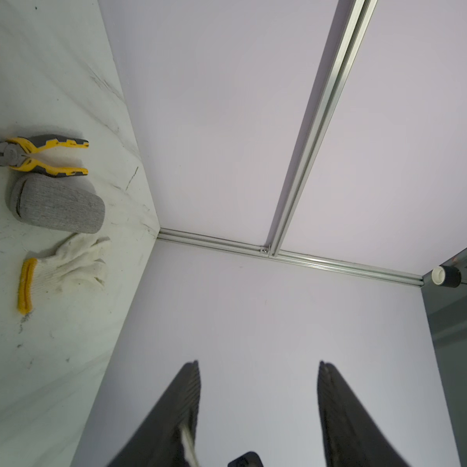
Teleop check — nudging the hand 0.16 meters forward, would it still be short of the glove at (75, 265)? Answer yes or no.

Yes.

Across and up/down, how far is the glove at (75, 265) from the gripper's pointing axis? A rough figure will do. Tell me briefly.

Move the gripper 0.30 meters left and 0.15 meters down.

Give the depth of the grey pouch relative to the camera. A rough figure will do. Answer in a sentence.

The range from the camera to the grey pouch is 0.31 meters.

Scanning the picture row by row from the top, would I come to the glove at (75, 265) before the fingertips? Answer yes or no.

Yes.

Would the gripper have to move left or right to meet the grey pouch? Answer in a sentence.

The side of the gripper that the grey pouch is on is the left.

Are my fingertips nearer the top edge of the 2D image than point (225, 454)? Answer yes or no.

Yes.

